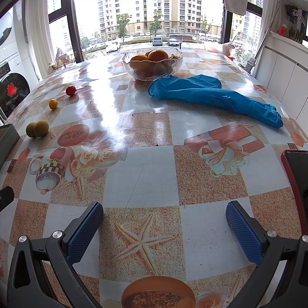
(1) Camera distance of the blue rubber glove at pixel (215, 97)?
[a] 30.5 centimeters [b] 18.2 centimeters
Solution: [b]
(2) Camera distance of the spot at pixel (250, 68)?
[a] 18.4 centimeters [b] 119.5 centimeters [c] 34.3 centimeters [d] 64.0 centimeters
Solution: [b]
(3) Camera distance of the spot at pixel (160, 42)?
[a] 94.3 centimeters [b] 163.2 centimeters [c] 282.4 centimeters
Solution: [c]
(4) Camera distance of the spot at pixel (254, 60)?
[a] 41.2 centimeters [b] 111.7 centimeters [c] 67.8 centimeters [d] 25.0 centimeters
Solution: [b]
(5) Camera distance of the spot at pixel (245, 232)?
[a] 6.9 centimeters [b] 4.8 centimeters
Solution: [a]
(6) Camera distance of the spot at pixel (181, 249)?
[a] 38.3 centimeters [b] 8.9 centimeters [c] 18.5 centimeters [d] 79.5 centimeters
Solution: [b]
